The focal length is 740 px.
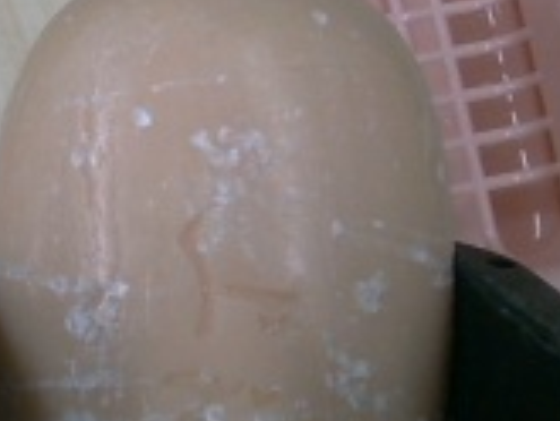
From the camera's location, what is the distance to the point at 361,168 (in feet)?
0.245

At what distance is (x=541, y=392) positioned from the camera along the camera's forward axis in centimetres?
7.6

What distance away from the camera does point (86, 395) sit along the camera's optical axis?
6.8 centimetres

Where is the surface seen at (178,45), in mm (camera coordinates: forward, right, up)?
(72, -10, 16)

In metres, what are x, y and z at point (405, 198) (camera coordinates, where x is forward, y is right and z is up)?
(0.079, 0.012, 0.001)

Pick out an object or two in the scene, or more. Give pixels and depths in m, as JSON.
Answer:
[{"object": "soap dish", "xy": [483, 42], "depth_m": 0.171}]

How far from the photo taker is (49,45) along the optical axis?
76 millimetres

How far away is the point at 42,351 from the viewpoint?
0.228 feet

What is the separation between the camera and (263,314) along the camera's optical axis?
0.068 metres

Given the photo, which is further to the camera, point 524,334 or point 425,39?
point 425,39

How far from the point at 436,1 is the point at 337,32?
3.99 inches

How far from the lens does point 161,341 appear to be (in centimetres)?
6.7

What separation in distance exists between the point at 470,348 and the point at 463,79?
0.319 feet

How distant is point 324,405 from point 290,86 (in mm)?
30

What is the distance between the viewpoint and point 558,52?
16.5cm

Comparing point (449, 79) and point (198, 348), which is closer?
point (198, 348)

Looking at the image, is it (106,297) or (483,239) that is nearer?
(106,297)
